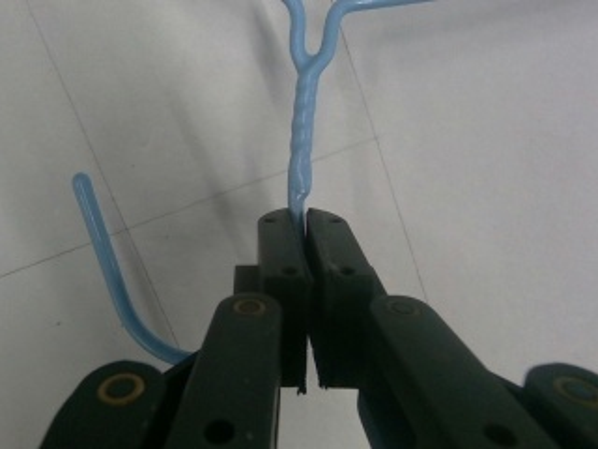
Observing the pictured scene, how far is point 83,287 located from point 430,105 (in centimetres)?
13.8

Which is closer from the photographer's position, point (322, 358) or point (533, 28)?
point (322, 358)

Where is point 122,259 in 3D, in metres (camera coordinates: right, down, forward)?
(-0.063, 0.012, 0.140)

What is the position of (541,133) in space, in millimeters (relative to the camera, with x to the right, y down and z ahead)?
(83, -31, 147)

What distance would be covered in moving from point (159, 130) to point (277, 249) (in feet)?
0.246

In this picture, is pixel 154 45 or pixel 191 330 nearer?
pixel 154 45

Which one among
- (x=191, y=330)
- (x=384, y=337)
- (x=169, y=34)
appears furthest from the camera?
(x=191, y=330)

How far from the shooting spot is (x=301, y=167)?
0.137 metres

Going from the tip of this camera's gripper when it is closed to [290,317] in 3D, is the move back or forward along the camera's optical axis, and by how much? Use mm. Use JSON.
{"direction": "back", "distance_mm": 37}

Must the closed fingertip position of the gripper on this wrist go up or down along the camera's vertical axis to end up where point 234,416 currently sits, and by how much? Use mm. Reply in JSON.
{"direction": "down", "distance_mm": 16}

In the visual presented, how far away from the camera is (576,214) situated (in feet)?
0.508

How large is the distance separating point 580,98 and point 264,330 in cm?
14.3

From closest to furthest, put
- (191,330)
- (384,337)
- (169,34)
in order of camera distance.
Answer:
(384,337), (169,34), (191,330)

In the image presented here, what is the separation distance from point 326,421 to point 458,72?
13.7 centimetres

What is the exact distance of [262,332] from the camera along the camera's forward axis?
6.3cm

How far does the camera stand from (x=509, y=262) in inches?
6.13

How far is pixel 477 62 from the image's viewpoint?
0.460 feet

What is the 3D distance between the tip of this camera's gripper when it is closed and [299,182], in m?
0.028

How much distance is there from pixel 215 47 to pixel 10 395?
150mm

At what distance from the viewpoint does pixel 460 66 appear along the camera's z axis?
0.140m

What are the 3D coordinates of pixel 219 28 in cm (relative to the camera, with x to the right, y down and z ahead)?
(-2.6, -6.3, 12.9)

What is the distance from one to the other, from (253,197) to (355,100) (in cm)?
4.8

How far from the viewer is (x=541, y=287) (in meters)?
0.159

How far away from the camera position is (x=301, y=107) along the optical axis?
0.133 m

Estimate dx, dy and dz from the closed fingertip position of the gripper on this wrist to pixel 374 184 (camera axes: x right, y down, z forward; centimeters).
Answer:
(2.8, -2.0, 3.2)

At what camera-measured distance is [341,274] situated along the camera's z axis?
0.246 ft

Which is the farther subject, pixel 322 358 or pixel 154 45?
pixel 154 45
